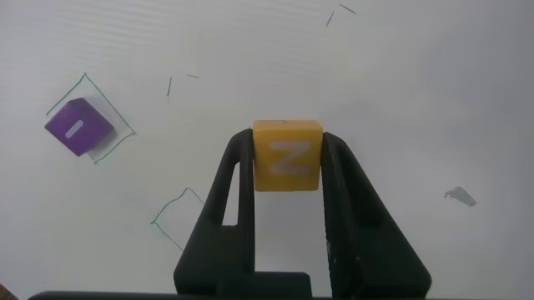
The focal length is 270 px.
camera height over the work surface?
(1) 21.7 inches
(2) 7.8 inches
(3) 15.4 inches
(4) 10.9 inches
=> (2)
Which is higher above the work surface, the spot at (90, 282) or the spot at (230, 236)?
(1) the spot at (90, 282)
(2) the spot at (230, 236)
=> (2)
